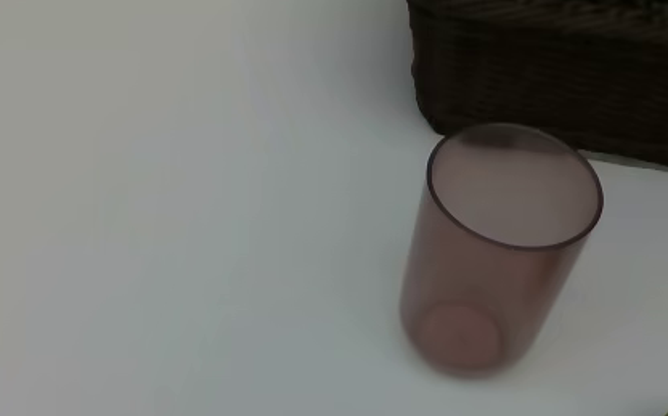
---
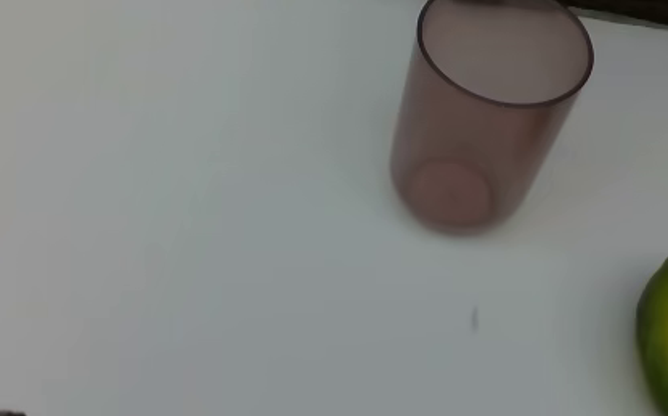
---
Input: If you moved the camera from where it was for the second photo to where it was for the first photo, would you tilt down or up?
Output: Up.
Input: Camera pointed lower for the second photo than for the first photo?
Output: Yes.
